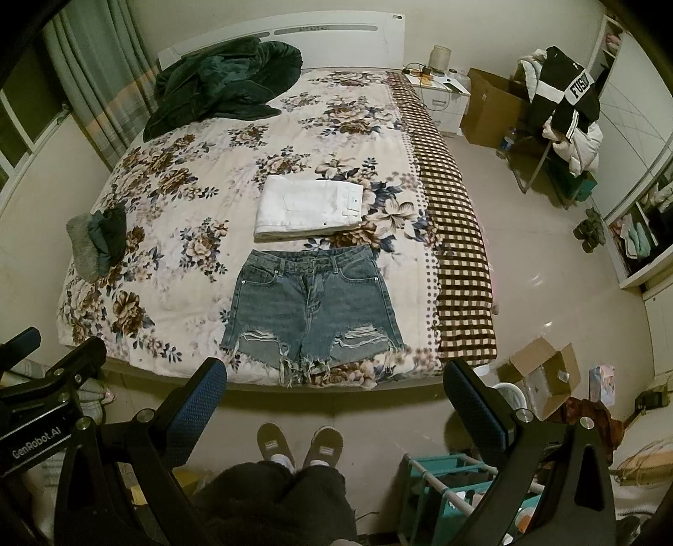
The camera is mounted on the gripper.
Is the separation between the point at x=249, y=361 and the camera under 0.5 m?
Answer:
No
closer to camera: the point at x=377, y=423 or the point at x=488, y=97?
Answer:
The point at x=377, y=423 is closest.
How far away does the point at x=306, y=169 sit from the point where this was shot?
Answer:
Roughly 1.089 m.
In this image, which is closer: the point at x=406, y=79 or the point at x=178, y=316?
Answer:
the point at x=178, y=316
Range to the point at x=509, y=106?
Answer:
About 1.477 m.
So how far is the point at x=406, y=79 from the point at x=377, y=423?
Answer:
That's roughly 2.522 m.
